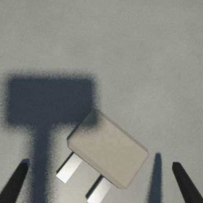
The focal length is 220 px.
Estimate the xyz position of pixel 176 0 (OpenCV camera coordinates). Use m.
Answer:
(0.061, -0.082, 0.178)

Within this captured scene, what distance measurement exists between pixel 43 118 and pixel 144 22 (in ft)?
0.341

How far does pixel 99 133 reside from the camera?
12.8cm

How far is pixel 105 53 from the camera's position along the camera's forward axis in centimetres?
15.5

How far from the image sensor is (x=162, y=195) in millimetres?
139

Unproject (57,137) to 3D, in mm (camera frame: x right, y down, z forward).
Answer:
(-27, 22, 136)

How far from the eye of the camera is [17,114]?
135 millimetres

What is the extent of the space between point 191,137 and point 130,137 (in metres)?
0.049

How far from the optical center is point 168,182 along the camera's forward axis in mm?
142

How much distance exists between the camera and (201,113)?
158 millimetres

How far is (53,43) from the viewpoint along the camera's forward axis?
150 millimetres

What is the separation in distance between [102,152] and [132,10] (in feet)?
0.362

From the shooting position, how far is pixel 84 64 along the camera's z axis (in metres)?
0.151

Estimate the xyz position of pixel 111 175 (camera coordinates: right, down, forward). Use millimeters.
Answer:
(6, 41, 124)

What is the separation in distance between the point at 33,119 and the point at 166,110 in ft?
0.292

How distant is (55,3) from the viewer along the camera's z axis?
0.158 m
